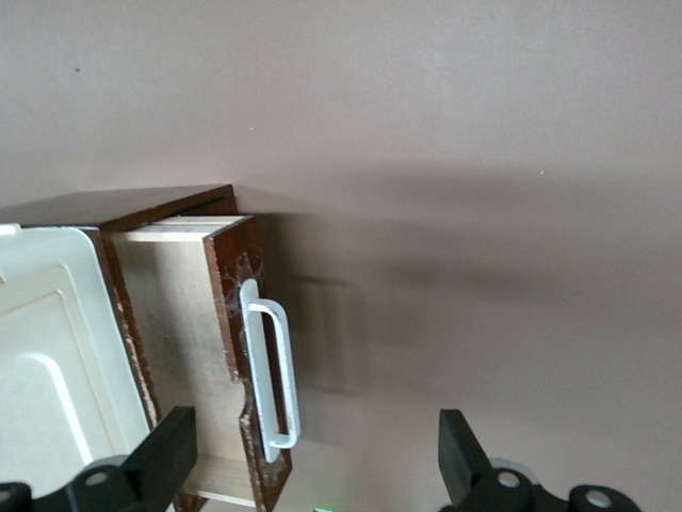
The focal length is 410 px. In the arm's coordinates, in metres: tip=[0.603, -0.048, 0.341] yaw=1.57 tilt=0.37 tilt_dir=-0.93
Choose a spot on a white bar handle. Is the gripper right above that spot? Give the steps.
White bar handle: pixel (272, 373)
Where the gripper would land: (419, 199)
Error right in the image: about -0.124 m
Error up in the image: about -0.154 m
Image right, in the arm's axes = (cos(yaw), sin(yaw)) = (cos(1.57), sin(1.57)) = (0.001, 1.000)
Image up, in the arm's axes = (-sin(yaw), cos(yaw)) = (-1.000, 0.001)
Move = error right * image right + error up * image up = -0.124 * (0.001, 1.000) + (-0.154) * (-1.000, 0.001) = (0.154, -0.124) m
Target = tip + move = (0.603, -0.048) + (0.154, -0.124) = (0.757, -0.172) m
Length of the move = sqrt(0.154^2 + (-0.124)^2) = 0.198 m
Lined up (within 0.02 m)? 0.198 >= 0.02, so no
